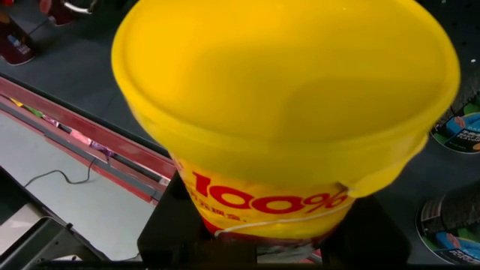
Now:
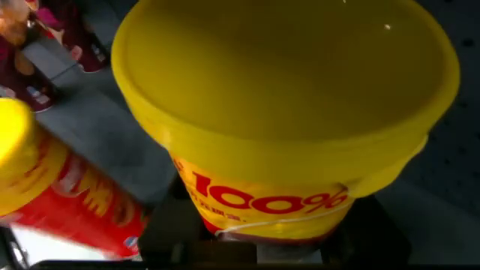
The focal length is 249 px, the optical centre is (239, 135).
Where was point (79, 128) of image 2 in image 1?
[69, 68]
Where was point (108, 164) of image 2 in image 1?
[106, 87]
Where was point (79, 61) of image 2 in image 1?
[49, 14]
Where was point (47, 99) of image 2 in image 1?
[28, 49]
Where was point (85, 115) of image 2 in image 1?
[71, 57]
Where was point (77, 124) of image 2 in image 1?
[66, 66]
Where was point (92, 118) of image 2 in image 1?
[78, 58]
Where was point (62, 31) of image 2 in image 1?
out of view
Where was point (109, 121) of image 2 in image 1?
[96, 57]
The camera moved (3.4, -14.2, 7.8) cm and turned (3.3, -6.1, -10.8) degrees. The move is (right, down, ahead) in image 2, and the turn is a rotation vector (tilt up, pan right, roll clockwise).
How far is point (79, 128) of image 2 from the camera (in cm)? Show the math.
Same point in image 1: (69, 68)
Lens distortion: small
With the camera's turn undone = (69, 68) rotated by (-3.3, 6.1, 10.8) degrees = (120, 61)
Parallax in y = 61 - 128 = -67 px
Pixels from centre = 61 - 135 = -74 px
Depth = (focal length * move down - pixels from centre * move ahead) / parallax = (249 * (-14.2) - (-74) * 7.8) / (-67) = (-3535.8 - (-577.2)) / (-67) = -2958.6 / (-67) = 44.2 cm
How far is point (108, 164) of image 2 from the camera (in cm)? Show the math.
Same point in image 1: (106, 87)
Lens distortion: small
With the camera's turn undone = (106, 87) rotated by (-3.3, 6.1, 10.8) degrees = (149, 83)
Parallax in y = 83 - 164 = -81 px
Pixels from centre = 83 - 135 = -52 px
Depth = (focal length * move down - pixels from centre * move ahead) / parallax = (249 * (-14.2) - (-52) * 7.8) / (-81) = (-3535.8 - (-405.6)) / (-81) = -3130.2 / (-81) = 38.6 cm
